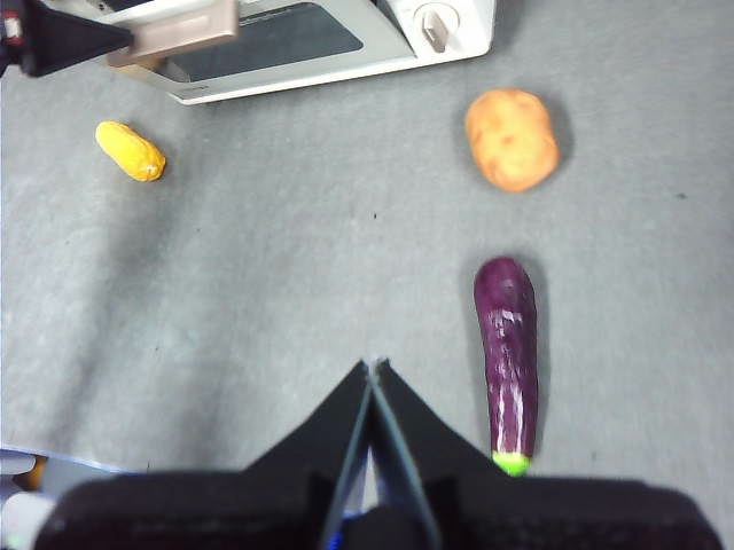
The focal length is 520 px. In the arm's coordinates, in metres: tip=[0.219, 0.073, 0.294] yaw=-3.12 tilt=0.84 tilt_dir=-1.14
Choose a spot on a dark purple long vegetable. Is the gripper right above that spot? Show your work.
Dark purple long vegetable: pixel (502, 287)
Where the gripper would land: (523, 442)
Gap right in the image ~ -0.002 m
Gap up in the image ~ 0.106 m
Image right, in the arm's axes = (cos(yaw), sin(yaw)) = (cos(-3.12), sin(-3.12)) = (-1.000, -0.022)
Image up, in the arm's axes = (-sin(yaw), cos(yaw)) = (0.022, -1.000)
Move = gap right * image right + gap up * image up = -0.002 * (-1.000, -0.022) + 0.106 * (0.022, -1.000) = (0.004, -0.106) m
New position = tip + move = (0.219, 0.073) + (0.004, -0.106) = (0.223, -0.033) m
Length of the move = sqrt(0.004**2 + (-0.106)**2) = 0.106 m
Lined up (within 0.02 m)? 0.106 >= 0.02, so no
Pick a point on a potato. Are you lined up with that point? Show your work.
Potato: pixel (508, 120)
Where the gripper would land: (523, 442)
Gap right in the image ~ 0.016 m (measured parallel to the ground, though from here the point appears left of the landing spot)
Gap up in the image ~ 0.230 m
Image right, in the arm's axes = (cos(yaw), sin(yaw)) = (cos(-3.12), sin(-3.12)) = (-1.000, -0.022)
Image up, in the arm's axes = (-sin(yaw), cos(yaw)) = (0.022, -1.000)
Move = gap right * image right + gap up * image up = 0.016 * (-1.000, -0.022) + 0.230 * (0.022, -1.000) = (-0.011, -0.230) m
New position = tip + move = (0.219, 0.073) + (-0.011, -0.230) = (0.208, -0.157) m
Length of the move = sqrt((-0.011)**2 + (-0.230)**2) = 0.230 m
Lined up (within 0.02 m)? 0.230 >= 0.02, so no
